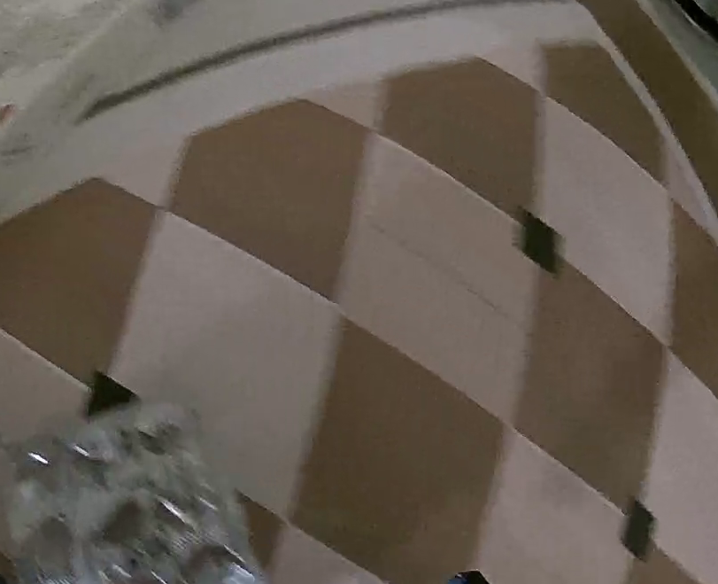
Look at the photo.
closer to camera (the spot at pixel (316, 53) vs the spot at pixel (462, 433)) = spot at pixel (462, 433)
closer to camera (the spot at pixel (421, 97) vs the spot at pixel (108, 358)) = spot at pixel (108, 358)
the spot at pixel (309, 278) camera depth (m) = 0.146
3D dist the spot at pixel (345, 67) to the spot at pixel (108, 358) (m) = 0.114
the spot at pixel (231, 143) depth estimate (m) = 0.154
